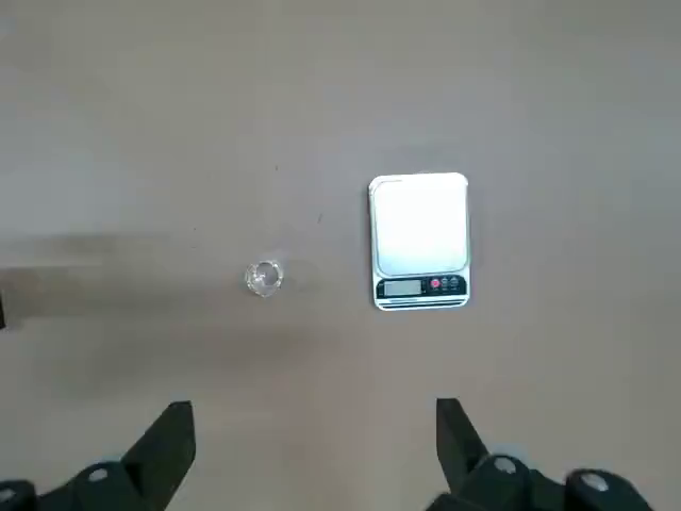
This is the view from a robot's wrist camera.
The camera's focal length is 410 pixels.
**Depth reading at the point at x=614, y=299? (Unit: centimeters) No need to be exact. Leave out the unit.**
65

**Can you measure the point at x=614, y=299 to the point at x=583, y=371? (Unit: centimeters) No need to be exact. Leave out the unit.**
12

**How far away does the point at x=661, y=294 sit from the point where this was shot? (Unit: centimeters) No need to be exact. Leave out the unit.**
65

**how far the point at x=150, y=198 from the point at x=299, y=316
(Unit: centimeters) No need to be exact. Leave out the unit.**
29

**What distance is the point at x=437, y=426 from the camera at? (Unit: centimeters) No need to be exact. Leave out the unit.**
19

